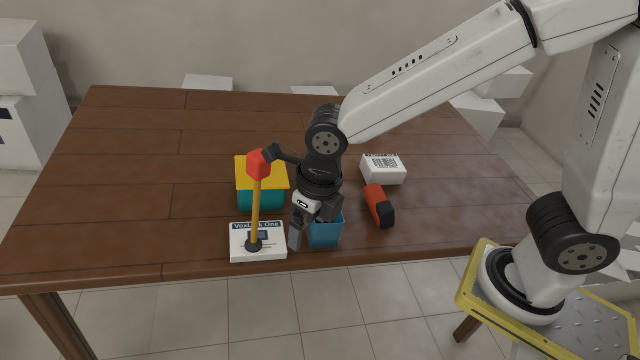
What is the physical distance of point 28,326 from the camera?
1352mm

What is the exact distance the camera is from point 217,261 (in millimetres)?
850

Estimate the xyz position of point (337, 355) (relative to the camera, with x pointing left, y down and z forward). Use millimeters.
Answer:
(-73, 734, 1457)

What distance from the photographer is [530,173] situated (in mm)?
2750

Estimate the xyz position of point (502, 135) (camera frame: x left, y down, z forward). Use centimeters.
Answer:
(-165.0, -40.2, 315.2)

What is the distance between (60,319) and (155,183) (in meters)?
0.401

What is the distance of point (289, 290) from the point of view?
164.7 cm

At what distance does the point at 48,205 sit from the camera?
0.895m

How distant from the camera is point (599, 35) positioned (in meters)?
0.303

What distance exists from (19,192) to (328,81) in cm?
201.8

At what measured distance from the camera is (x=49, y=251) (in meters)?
0.800

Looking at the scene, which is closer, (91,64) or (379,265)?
(379,265)

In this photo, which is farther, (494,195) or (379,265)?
(379,265)

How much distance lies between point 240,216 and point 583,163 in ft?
2.560

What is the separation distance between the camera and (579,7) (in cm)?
29.2

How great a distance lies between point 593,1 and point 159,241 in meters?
0.903

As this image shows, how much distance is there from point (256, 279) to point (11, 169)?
1.528 m

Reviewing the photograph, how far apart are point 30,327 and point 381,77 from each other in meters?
1.674

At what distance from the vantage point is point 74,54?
85.99 inches

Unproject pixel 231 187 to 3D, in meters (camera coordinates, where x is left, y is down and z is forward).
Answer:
(0.266, 0.023, 1.049)

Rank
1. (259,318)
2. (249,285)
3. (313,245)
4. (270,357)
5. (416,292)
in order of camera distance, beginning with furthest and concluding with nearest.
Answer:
(416,292)
(249,285)
(259,318)
(270,357)
(313,245)

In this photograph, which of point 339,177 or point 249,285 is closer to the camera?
point 339,177

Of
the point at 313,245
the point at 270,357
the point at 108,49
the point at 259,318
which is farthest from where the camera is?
the point at 108,49
